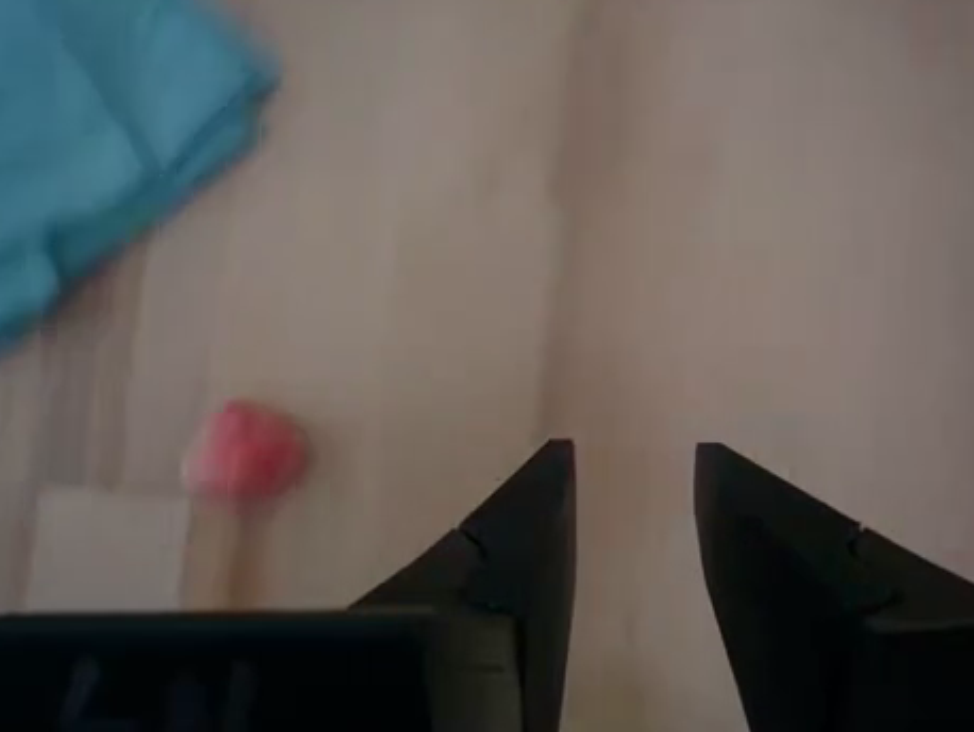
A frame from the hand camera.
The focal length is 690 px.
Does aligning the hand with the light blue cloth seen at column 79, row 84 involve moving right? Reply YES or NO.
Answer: NO
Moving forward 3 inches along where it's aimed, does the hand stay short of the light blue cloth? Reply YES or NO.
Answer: YES
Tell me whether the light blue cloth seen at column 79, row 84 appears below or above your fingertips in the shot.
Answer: In the shot, the light blue cloth seen at column 79, row 84 is above the fingertips.
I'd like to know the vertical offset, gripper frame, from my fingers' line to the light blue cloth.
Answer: I'd say 2.5 inches up.
